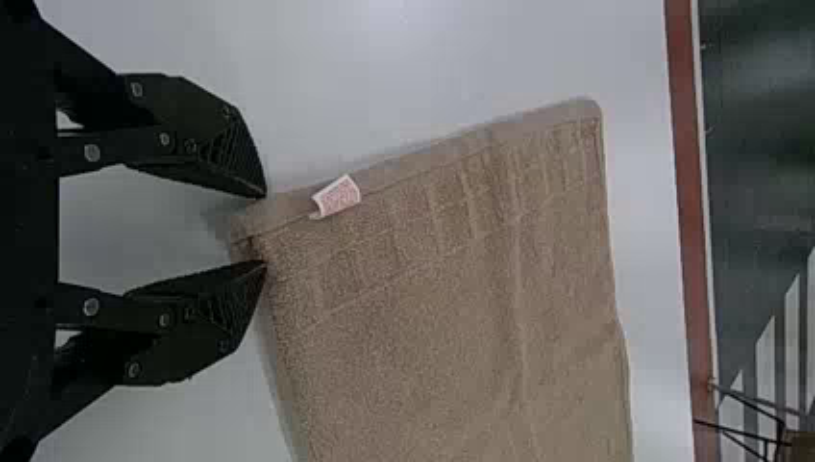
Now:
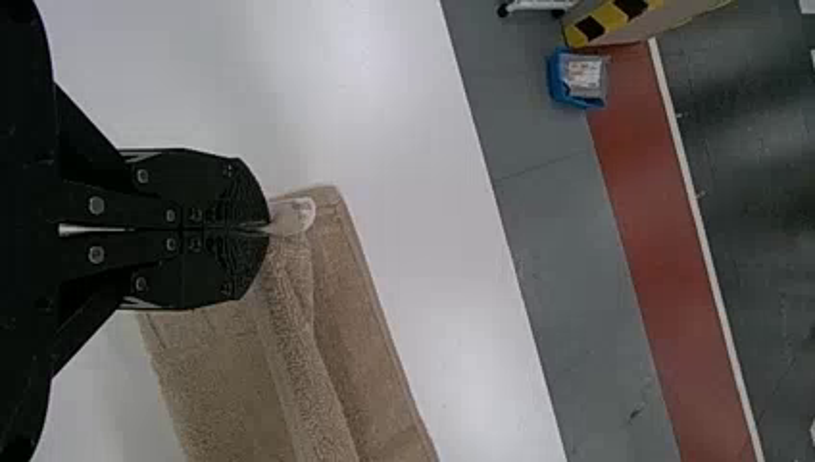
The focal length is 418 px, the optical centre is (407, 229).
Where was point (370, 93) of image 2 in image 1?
[602, 39]
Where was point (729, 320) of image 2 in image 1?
[714, 250]
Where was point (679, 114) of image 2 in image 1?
[704, 45]
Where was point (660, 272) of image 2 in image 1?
hidden
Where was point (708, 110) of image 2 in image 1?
[727, 43]
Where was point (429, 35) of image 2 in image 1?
out of view
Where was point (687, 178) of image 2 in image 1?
[699, 113]
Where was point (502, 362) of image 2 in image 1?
[663, 289]
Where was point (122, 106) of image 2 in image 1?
[452, 51]
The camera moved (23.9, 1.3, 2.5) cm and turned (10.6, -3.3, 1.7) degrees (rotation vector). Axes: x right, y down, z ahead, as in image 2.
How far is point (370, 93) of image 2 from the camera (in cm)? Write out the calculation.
Match in image 1: (602, 39)
Lens distortion: small
Corrected for the turn = (602, 39) rotated by (-10.6, 3.3, -1.7) degrees = (614, 117)
Shift in x = 614 - 370 = 244 px
Pixels from centre = 614 - 407 = 207 px
Depth = (focal length · move right - pixels from centre · move ahead) / shift = (418 · 23.9 - 207 · 2.5) / 244 = (9990.2 - 517.5) / 244 = 9472.7 / 244 = 38.8 cm
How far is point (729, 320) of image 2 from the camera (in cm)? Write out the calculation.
Match in image 1: (714, 250)
Lens distortion: small
Corrected for the turn = (714, 250) rotated by (-10.6, 3.3, -1.7) degrees = (763, 322)
Shift in x = 763 - 729 = 34 px
Pixels from centre = 763 - 407 = 356 px
Depth = (focal length · move right - pixels from centre · move ahead) / shift = (418 · 23.9 - 356 · 2.5) / 34 = (9990.2 - 890) / 34 = 9100.2 / 34 = 267.7 cm
